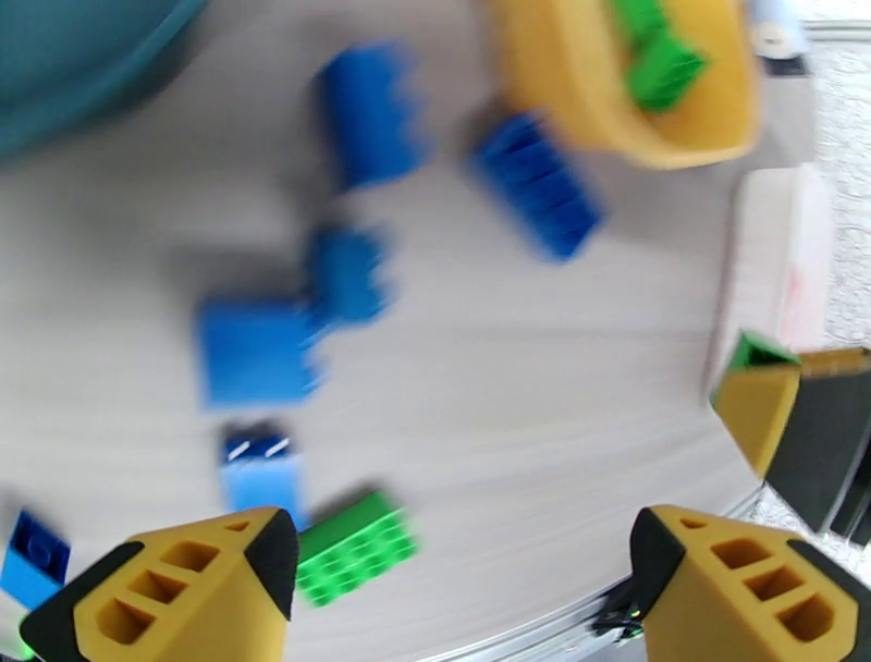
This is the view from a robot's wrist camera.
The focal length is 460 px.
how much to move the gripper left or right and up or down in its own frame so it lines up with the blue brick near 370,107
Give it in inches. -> Left: 1.1 in and up: 3.3 in
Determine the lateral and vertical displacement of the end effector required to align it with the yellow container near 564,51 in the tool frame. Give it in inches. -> Right: 1.6 in and up: 4.2 in
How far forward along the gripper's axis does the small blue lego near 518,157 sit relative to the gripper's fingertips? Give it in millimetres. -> About 134 mm
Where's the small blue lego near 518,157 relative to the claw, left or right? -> Right
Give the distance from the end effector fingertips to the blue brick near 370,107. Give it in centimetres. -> About 13.1 cm
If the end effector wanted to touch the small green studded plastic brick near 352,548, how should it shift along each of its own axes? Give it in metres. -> Left: 0.044 m, down: 0.085 m and forward: 0.057 m
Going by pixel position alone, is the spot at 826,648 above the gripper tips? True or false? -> False
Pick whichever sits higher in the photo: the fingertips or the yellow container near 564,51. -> The yellow container near 564,51
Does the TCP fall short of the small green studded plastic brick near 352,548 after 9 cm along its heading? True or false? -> False
